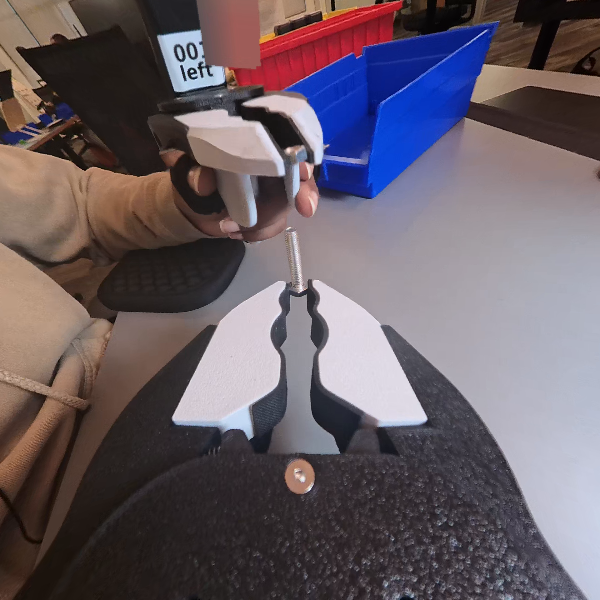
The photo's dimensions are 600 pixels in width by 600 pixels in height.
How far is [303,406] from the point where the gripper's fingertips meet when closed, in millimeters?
90

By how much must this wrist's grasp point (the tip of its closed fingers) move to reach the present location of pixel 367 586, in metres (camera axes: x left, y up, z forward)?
(-0.010, -0.051, -0.107)

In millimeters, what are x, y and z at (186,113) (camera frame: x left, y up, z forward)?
(67, 110, 149)

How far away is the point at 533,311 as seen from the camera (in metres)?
0.183

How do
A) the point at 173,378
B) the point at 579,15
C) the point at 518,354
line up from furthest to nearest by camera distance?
the point at 579,15
the point at 518,354
the point at 173,378

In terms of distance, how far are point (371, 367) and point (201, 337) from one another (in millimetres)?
59

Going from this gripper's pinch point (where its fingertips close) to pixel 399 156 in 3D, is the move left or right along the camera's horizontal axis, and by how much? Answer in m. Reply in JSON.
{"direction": "right", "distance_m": 0.126}

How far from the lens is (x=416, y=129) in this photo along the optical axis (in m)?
0.313

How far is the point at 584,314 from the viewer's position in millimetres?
173

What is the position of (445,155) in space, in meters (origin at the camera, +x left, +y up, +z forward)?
(-0.202, 0.201, 0.349)

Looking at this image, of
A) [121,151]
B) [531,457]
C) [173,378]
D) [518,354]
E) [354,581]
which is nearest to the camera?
[354,581]

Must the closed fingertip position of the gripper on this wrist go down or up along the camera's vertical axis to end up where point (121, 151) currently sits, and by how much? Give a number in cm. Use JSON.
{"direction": "up", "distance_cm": 53.6}

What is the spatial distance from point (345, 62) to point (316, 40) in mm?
246

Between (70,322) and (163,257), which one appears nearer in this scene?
(70,322)

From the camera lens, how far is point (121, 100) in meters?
0.935

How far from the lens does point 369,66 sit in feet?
1.509

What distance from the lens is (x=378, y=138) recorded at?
10.27 inches

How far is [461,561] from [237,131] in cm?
14.0

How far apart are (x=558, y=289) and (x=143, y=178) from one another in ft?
1.395

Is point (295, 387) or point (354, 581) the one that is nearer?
point (354, 581)

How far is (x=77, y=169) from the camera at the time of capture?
31.8cm

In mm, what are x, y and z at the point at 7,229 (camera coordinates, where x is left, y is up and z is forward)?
(299, 72, 257)

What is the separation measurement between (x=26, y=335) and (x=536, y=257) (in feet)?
1.377

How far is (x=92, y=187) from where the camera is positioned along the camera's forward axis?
312 mm

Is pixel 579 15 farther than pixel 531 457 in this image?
Yes

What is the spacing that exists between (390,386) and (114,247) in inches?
15.43

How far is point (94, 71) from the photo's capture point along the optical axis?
876 mm
